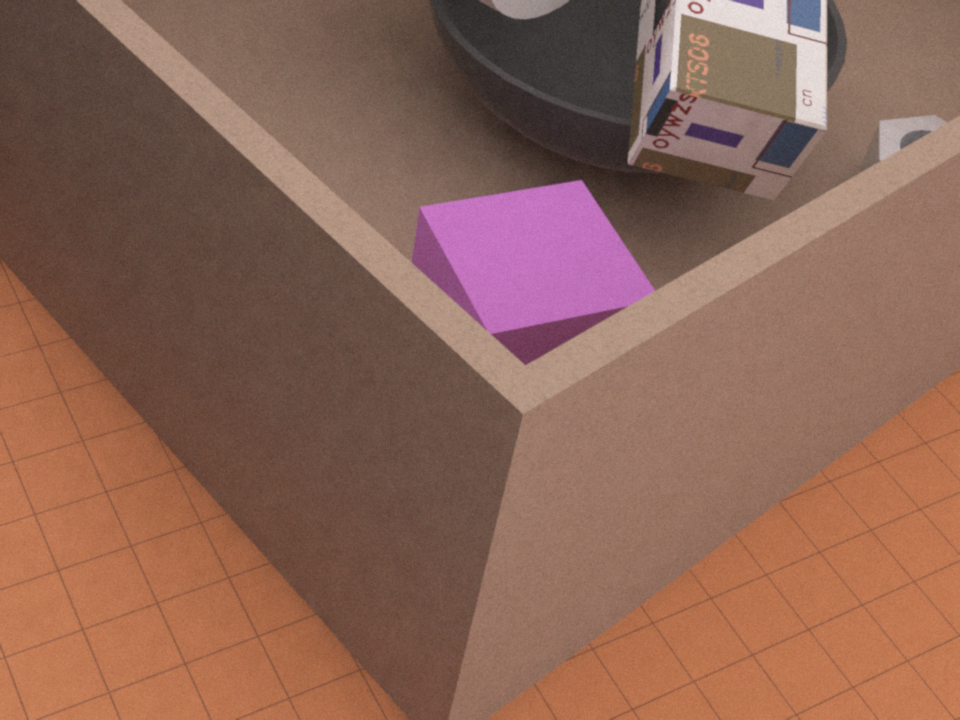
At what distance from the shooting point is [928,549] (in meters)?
0.39

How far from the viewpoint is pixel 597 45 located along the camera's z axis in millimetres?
523

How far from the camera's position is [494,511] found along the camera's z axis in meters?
0.26

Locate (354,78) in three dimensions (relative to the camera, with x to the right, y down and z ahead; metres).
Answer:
(-0.044, -0.098, 0.496)

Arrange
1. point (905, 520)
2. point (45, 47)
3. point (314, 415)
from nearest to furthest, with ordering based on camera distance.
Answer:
point (314, 415)
point (45, 47)
point (905, 520)

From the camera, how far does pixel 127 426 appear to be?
0.38m

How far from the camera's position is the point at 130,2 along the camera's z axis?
50.8 centimetres

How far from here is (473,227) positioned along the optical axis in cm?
37.8

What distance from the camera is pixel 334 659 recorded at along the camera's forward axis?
0.34m

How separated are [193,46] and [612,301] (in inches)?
8.21

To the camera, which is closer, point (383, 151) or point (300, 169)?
point (300, 169)

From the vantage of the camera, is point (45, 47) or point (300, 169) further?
point (45, 47)

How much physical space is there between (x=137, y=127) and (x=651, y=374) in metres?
0.12

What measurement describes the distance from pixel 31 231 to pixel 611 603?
0.18 m

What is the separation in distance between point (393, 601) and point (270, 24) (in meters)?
0.27

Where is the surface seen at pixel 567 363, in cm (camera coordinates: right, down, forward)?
(1.5, 0.1, 25.2)

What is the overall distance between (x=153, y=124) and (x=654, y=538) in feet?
0.48

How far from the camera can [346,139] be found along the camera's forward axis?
1.551ft

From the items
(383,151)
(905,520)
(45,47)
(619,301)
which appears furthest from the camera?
(383,151)

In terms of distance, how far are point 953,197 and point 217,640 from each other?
0.662ft

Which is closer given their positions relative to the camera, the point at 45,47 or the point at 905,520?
the point at 45,47

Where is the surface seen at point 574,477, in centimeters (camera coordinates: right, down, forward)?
(1.8, 2.3, 27.8)

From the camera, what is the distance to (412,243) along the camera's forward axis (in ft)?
1.45
